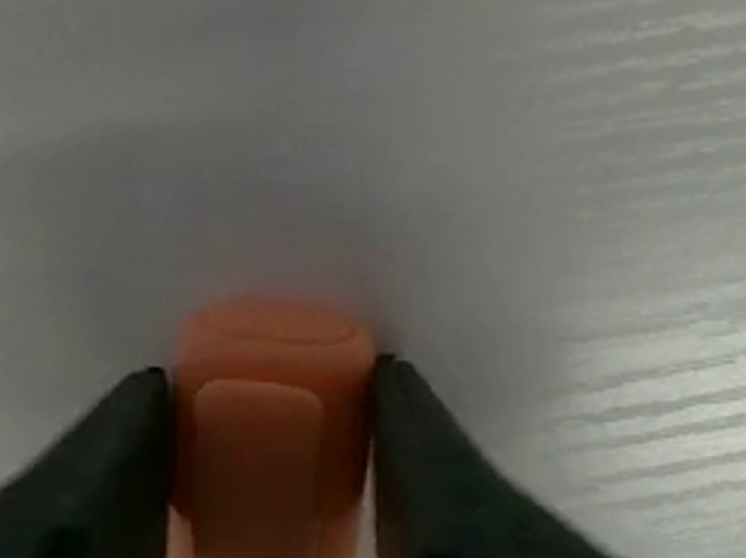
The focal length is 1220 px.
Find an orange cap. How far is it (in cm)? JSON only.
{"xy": [269, 377], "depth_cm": 13.7}
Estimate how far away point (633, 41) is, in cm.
13.1
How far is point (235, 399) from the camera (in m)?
0.136
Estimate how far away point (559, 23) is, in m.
0.131
